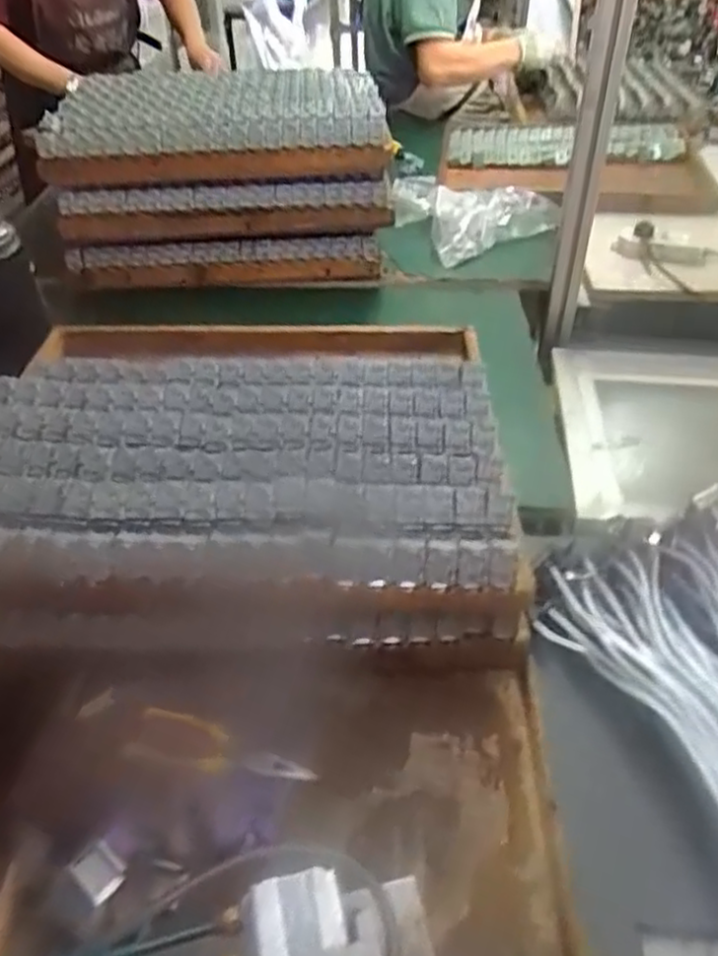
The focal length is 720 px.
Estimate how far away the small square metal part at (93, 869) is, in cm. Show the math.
Endpoints: (81, 853), (115, 892)
Physical size ≈ 3.6 cm
Size in the image = √((115 - 81)² + (892 - 853)²) = 52 px
Depth = focal length × physical size / size in the image = 720 × 3.6 / 52 = 49.8 cm
